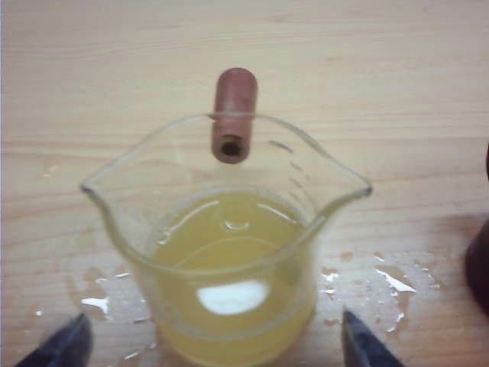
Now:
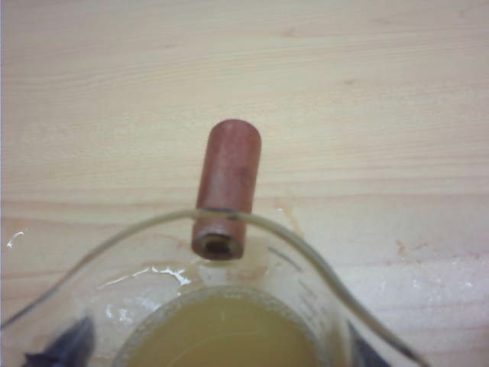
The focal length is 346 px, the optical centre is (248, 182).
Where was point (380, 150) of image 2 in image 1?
[355, 108]
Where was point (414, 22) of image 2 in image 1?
[386, 15]
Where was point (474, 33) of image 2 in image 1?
[436, 24]
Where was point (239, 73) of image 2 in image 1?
[237, 50]
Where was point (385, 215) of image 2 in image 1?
[356, 152]
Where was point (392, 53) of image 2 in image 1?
[367, 38]
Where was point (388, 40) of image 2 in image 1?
[364, 28]
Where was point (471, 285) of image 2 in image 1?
[418, 196]
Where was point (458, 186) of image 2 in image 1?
[413, 133]
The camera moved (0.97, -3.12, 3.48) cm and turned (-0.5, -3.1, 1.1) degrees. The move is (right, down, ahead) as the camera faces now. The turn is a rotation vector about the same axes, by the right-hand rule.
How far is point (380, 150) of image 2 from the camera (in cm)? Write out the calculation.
In image 1: (355, 108)
Lens distortion: small
Without the rotation = (355, 108) rotated by (0.5, 3.1, -1.1) degrees = (375, 101)
Disparity in y = 101 - 150 = -49 px
Pixels from centre = 101 - 182 = -81 px
Depth = (focal length × move down - pixels from centre × move ahead) / disparity = (346 × (-3.12) - (-81) × 3.48) / (-49) = (-1079.52 - (-281.88)) / (-49) = -797.64 / (-49) = 16.3 cm
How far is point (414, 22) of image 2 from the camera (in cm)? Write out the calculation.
In image 1: (386, 15)
Lens distortion: small
Without the rotation = (386, 15) rotated by (0.5, 3.1, -1.1) degrees = (405, 4)
Disparity in y = 4 - 22 = -18 px
Pixels from centre = 4 - 182 = -178 px
Depth = (focal length × move down - pixels from centre × move ahead) / disparity = (346 × (-3.12) - (-178) × 3.48) / (-18) = (-1079.52 - (-619.44)) / (-18) = -460.08 / (-18) = 25.6 cm
